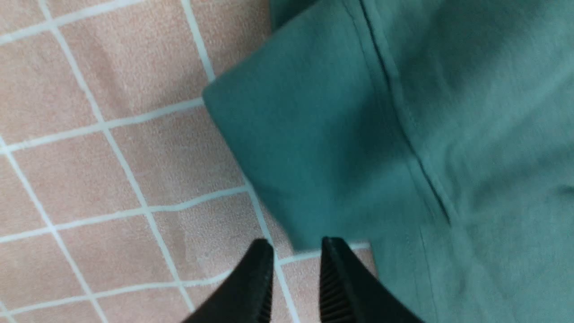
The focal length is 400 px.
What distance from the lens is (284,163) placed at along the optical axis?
5.84 inches

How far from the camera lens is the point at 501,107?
13.2 centimetres

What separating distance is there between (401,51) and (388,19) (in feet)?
0.037

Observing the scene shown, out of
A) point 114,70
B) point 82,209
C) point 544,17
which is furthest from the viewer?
point 82,209

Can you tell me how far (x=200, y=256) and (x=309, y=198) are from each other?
61 millimetres

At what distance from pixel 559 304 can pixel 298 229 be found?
0.123 metres

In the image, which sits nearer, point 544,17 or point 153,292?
point 544,17

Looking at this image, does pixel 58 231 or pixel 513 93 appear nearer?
pixel 513 93

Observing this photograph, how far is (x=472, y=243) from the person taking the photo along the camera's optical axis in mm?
167

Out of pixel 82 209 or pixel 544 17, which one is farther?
pixel 82 209

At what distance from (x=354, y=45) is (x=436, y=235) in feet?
0.279

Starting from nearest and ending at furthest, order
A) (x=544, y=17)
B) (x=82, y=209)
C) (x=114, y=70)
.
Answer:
(x=544, y=17) < (x=114, y=70) < (x=82, y=209)

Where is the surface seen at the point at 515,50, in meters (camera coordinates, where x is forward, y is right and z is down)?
(0.126, 0.070, -0.036)

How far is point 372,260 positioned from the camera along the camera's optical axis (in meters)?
0.178

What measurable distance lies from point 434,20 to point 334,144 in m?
0.053

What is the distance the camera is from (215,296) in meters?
0.084

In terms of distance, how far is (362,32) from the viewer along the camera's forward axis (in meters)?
0.131

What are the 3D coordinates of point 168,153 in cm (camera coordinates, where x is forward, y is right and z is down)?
(16.1, -4.8, -0.5)

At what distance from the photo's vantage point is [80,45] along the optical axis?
14.7cm

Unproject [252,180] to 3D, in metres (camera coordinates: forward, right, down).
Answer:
(0.157, -0.014, 0.005)

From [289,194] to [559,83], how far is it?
0.099 m

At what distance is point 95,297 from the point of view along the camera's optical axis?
0.197m

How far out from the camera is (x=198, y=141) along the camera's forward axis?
159 millimetres
